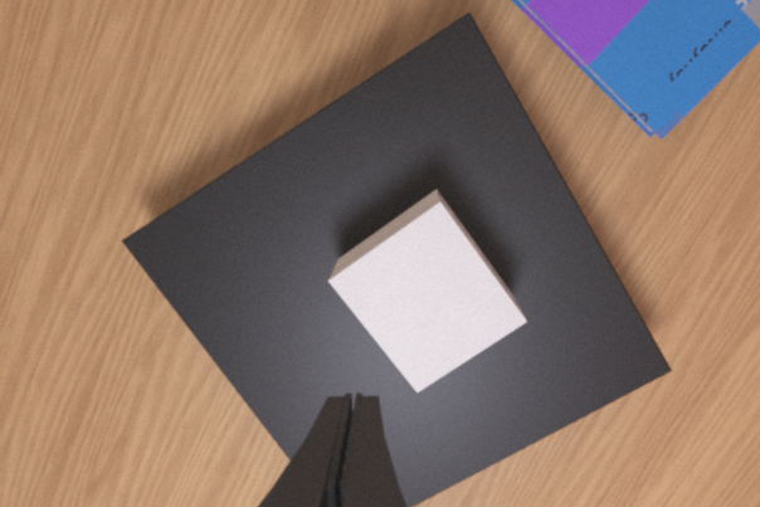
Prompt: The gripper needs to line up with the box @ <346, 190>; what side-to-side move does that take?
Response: left: 1.4 centimetres

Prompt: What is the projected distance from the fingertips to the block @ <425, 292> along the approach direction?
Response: approximately 8.7 centimetres

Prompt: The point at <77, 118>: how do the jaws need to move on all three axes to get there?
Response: left: 12.6 centimetres; up: 4.3 centimetres; forward: 14.0 centimetres

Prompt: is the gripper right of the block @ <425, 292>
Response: no

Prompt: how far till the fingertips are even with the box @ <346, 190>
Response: approximately 11.2 centimetres

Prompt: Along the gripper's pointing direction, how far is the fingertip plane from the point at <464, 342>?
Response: approximately 8.6 centimetres

